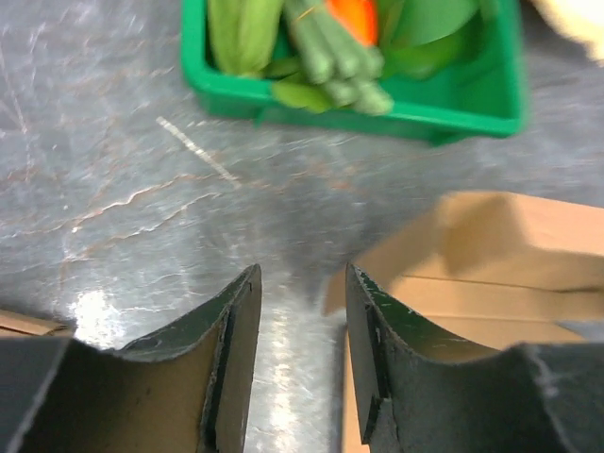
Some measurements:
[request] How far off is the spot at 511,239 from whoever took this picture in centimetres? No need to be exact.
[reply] 16
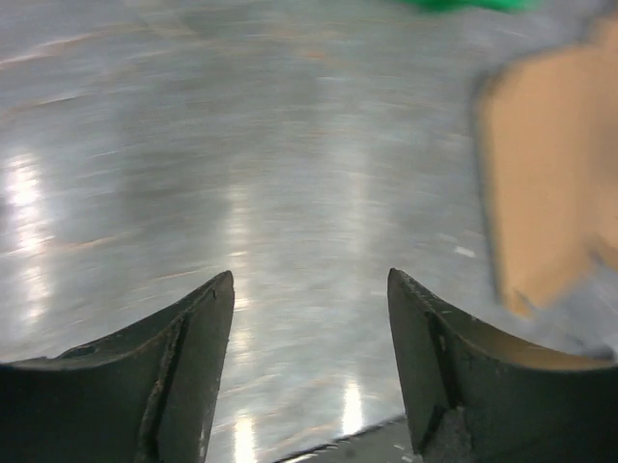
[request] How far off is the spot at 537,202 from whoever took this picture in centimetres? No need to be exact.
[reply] 38
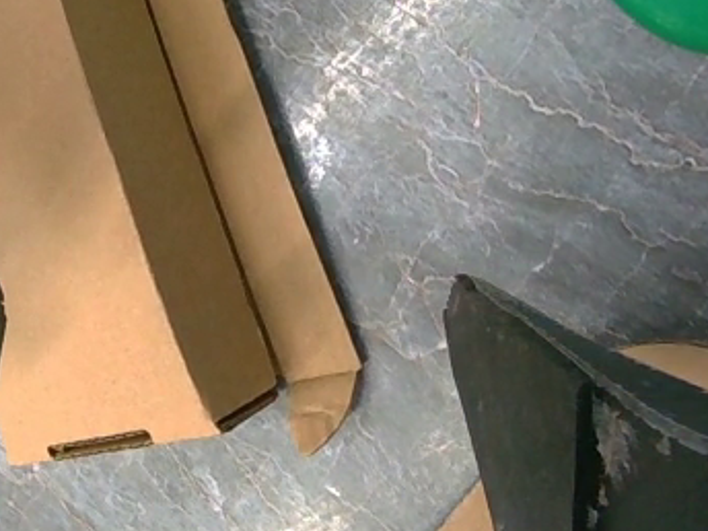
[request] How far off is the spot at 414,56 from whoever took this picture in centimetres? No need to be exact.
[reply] 17
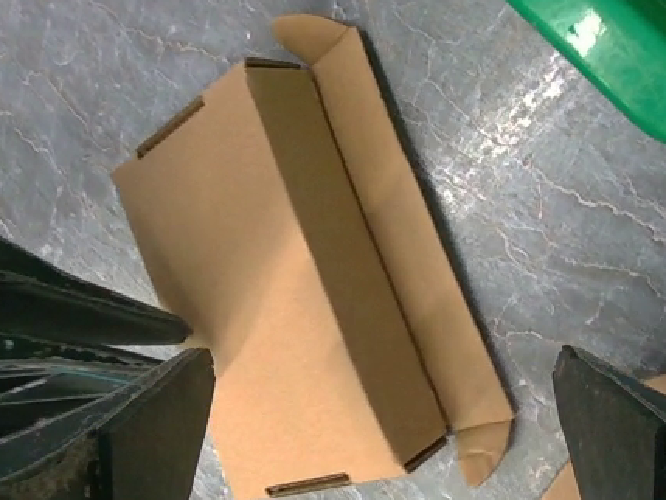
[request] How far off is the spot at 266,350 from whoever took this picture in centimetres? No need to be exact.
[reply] 19
